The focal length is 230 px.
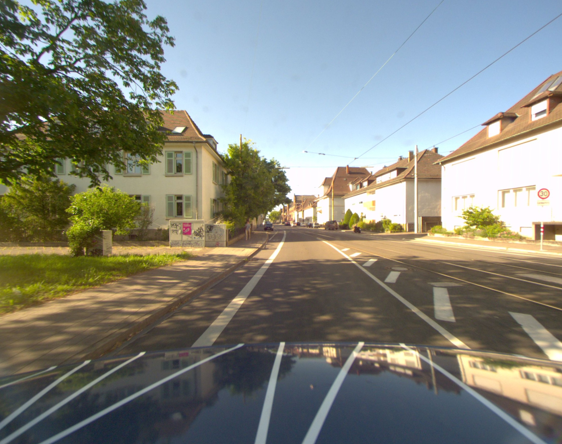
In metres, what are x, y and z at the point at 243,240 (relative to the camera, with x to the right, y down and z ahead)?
(-3.27, 1.60, 20.52)

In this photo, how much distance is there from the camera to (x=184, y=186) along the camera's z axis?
708 inches

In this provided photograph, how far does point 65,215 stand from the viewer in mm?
17127

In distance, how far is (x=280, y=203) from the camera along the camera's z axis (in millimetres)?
32291

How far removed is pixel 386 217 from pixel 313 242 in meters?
23.3

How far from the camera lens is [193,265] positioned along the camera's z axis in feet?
28.8

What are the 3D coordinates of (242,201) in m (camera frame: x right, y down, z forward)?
(-3.85, -1.98, 23.16)

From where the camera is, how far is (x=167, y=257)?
9726mm

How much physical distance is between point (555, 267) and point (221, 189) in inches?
895

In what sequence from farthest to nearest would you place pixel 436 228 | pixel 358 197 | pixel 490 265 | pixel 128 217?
pixel 358 197, pixel 436 228, pixel 128 217, pixel 490 265

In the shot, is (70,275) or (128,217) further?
(128,217)

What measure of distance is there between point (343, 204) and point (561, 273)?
55.4 metres

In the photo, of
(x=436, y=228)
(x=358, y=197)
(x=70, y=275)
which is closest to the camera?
(x=70, y=275)

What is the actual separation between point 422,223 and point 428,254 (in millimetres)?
19664

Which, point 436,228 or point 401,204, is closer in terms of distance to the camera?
point 436,228

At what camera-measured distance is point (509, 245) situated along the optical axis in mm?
14017

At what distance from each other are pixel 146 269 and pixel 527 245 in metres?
19.9

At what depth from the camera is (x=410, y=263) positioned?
27.3ft

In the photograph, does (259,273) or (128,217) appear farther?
(128,217)

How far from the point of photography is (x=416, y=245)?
1391 centimetres

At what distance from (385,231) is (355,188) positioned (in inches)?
840

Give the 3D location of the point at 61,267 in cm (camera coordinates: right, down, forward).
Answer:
(-710, 149, 758)

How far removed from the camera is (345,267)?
7.79m
